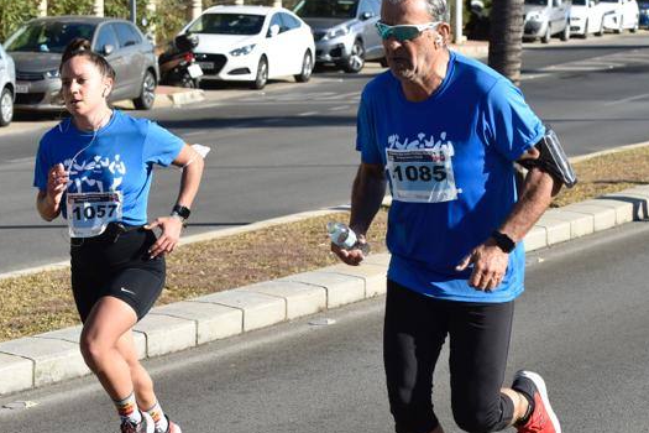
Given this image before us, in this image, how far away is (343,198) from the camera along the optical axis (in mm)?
17523

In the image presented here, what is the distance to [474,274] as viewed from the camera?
5.67 metres

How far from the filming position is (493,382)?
5937 millimetres

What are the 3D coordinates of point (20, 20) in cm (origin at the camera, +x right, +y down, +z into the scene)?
(-591, -381, 3567)

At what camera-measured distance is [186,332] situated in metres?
10.0

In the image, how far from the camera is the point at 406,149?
19.2 feet

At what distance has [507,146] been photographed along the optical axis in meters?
5.76

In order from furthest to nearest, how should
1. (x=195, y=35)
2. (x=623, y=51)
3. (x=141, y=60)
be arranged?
(x=623, y=51)
(x=195, y=35)
(x=141, y=60)

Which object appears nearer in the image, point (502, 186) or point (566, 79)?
point (502, 186)

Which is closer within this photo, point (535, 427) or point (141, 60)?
point (535, 427)

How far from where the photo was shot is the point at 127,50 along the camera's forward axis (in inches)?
1166

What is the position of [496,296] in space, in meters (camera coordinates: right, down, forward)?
(0.56, 0.26, 5.88)

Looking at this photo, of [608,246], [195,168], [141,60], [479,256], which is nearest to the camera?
[479,256]

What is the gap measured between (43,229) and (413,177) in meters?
10.0

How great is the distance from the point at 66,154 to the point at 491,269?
227 centimetres

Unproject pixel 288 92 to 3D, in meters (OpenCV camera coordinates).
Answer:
(-0.68, -2.35, 34.37)

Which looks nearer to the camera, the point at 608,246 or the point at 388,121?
the point at 388,121

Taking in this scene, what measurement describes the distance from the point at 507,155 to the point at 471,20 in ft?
151

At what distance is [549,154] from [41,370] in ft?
13.3

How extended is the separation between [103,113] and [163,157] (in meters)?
0.30

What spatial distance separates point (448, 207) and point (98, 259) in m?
1.94

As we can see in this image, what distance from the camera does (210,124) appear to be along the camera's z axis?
27.4 meters

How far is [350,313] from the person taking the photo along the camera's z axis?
36.9ft
